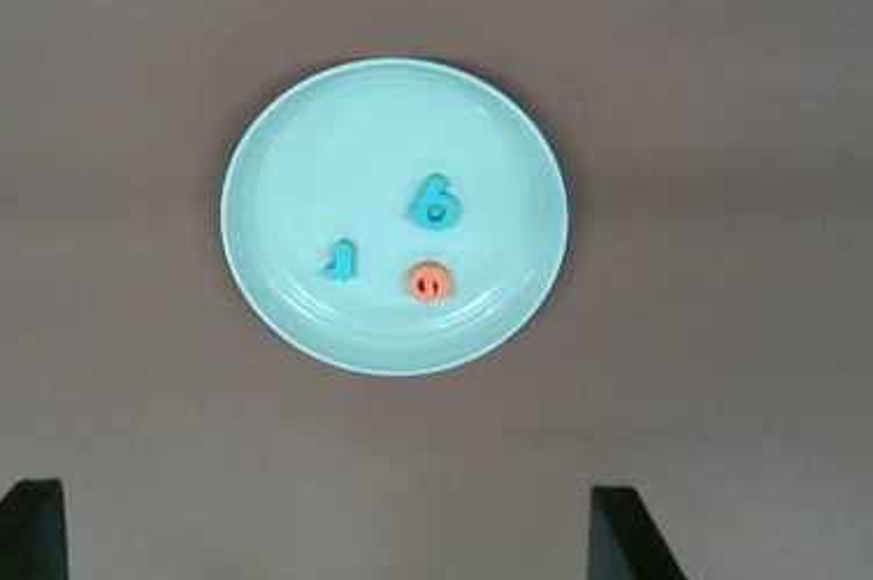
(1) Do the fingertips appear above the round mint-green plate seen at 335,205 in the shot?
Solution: no
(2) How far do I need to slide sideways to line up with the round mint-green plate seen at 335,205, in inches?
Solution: 0.8 in left
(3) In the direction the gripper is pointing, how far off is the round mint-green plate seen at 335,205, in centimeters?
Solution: 37.0 cm
